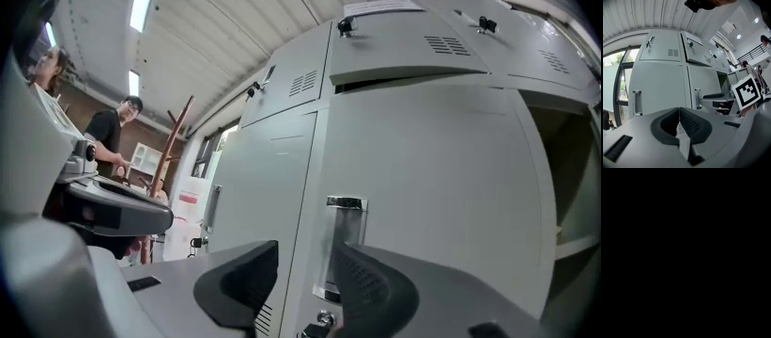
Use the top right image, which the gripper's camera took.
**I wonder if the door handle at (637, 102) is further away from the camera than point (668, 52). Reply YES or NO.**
NO

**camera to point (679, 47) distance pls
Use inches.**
13in

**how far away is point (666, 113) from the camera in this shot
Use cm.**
7cm

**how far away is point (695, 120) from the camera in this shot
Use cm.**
7cm

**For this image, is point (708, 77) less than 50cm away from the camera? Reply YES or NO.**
YES

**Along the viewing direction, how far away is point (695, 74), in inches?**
12in

